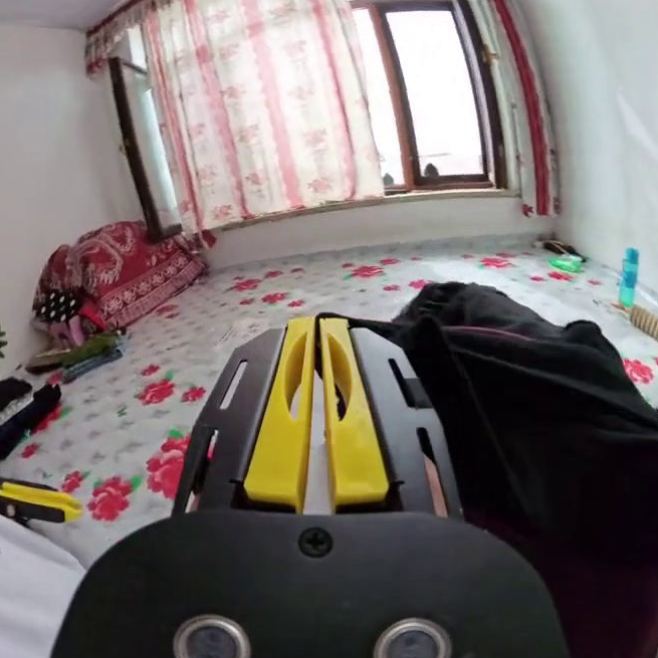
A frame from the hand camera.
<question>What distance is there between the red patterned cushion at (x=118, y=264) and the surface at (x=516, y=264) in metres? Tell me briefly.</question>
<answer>distance from the red patterned cushion at (x=118, y=264) to the surface at (x=516, y=264) is roughly 2.50 meters</answer>
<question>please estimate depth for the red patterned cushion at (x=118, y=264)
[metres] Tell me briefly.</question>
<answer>The red patterned cushion at (x=118, y=264) sits 1.50 meters from the camera.</answer>
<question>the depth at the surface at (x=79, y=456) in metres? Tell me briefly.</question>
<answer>The distance from the camera to the surface at (x=79, y=456) is 0.60 meters.</answer>
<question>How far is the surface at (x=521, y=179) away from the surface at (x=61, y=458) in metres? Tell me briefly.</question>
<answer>The surface at (x=61, y=458) lies at a distance from the surface at (x=521, y=179) of about 2.80 meters.</answer>
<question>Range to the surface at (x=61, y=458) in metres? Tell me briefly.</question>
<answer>The surface at (x=61, y=458) appears at a camera distance of 0.58 meters.</answer>
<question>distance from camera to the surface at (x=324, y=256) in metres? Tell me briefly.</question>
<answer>The range from the camera to the surface at (x=324, y=256) is 2.02 meters.</answer>
